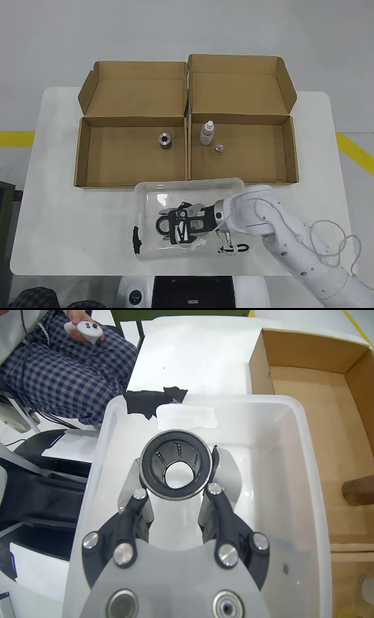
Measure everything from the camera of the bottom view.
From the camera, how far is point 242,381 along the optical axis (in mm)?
261

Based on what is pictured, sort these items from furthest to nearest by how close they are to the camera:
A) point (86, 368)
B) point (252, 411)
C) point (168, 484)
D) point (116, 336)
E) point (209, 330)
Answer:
point (116, 336)
point (86, 368)
point (209, 330)
point (168, 484)
point (252, 411)

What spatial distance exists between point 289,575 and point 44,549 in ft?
2.108

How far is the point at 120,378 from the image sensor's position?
18.37 inches

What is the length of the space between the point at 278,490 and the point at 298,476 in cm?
3.5

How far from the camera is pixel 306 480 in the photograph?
0.108m

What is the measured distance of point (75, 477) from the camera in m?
0.587

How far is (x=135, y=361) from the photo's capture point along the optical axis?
45.9cm

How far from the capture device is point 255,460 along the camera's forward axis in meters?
0.204

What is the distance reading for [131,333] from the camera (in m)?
1.257

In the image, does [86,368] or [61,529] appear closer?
[86,368]

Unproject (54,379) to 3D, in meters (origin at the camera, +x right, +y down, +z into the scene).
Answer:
(-0.341, -0.213, 0.348)

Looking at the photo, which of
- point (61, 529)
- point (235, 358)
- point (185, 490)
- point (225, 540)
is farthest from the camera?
point (61, 529)

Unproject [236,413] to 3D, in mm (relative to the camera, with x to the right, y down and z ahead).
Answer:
(60, -49, 151)

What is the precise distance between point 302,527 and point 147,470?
0.434 ft

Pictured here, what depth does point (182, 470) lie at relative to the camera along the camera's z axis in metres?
0.216

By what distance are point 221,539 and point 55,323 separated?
29.00 inches

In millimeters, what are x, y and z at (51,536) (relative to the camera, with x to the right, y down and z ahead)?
(-462, 277, 464)

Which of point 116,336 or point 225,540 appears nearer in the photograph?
point 225,540

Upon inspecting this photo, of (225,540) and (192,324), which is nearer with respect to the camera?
(225,540)

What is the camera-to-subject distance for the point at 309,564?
9.2cm

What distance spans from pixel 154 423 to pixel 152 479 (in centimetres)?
10.0

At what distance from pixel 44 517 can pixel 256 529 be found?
2.215ft
